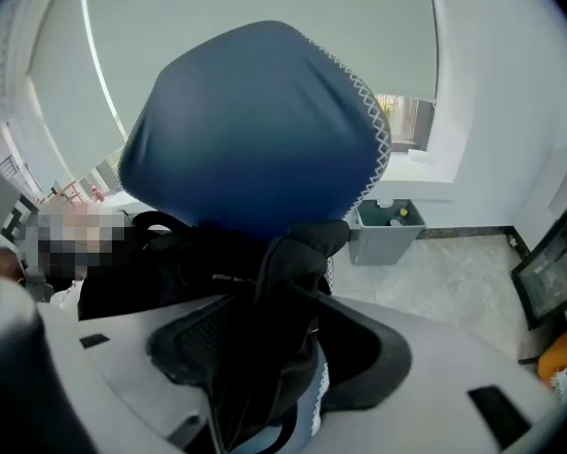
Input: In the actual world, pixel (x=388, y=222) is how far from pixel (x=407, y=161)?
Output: 29.4 centimeters
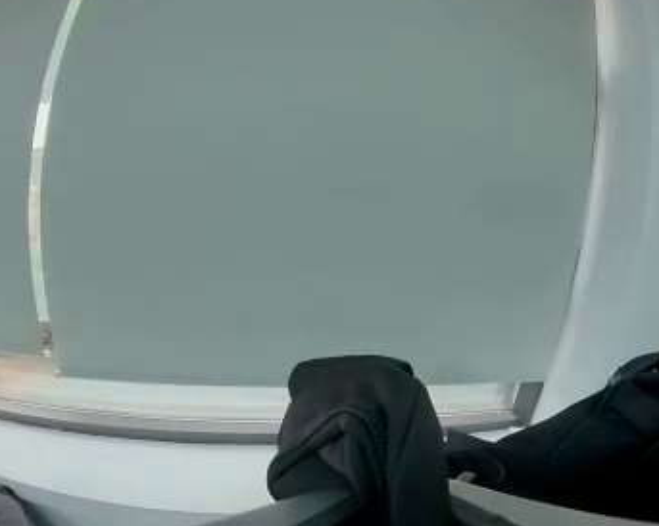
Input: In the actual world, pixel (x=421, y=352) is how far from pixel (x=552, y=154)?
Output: 73.5 centimeters
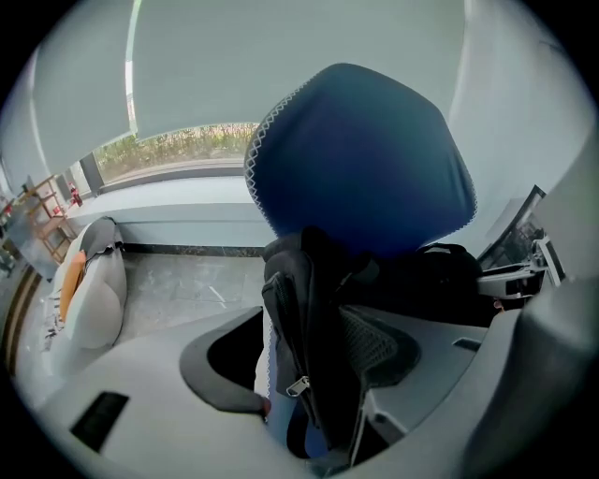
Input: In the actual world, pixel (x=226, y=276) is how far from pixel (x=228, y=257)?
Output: 11.4 centimeters
